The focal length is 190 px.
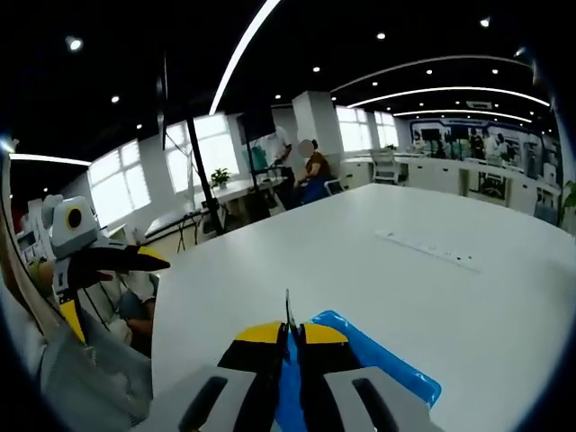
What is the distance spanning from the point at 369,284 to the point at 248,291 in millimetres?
230

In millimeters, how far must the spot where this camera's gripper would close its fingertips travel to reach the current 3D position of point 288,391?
124

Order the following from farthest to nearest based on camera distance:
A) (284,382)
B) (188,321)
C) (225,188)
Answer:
1. (225,188)
2. (188,321)
3. (284,382)

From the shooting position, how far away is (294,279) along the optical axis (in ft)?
1.212

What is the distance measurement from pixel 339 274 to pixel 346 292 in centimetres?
5.2

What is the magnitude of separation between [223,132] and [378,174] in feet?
11.081

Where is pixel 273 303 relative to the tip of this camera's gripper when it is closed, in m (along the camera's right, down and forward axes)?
(-0.035, 0.067, 0.188)

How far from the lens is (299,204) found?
2224mm

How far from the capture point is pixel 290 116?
423.4cm

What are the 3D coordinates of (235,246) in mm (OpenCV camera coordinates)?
(-175, 51, 584)

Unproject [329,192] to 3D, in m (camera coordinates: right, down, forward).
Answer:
(0.443, -0.428, 2.087)

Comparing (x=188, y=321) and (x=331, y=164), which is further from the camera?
(x=331, y=164)

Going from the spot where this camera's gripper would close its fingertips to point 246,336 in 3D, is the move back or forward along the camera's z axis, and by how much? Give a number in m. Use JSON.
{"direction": "back", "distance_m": 0.045}

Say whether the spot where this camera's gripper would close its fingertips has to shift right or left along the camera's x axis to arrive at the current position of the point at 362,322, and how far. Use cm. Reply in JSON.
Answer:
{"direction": "right", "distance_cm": 9.9}

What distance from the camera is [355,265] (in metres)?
0.368

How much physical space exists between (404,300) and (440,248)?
195mm

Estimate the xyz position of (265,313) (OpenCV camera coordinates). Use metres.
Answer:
(-0.043, 0.140, 0.294)

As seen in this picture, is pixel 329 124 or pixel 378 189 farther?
pixel 329 124

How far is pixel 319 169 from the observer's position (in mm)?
2135

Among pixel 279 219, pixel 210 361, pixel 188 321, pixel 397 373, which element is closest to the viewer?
pixel 397 373

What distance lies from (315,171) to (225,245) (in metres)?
1.762

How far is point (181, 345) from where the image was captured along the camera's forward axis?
23.4 cm

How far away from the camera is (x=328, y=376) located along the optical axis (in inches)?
1.95

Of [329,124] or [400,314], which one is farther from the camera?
[329,124]

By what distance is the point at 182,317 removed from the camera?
0.302m

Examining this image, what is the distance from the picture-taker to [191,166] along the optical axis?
69.1cm

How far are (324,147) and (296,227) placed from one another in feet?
11.648
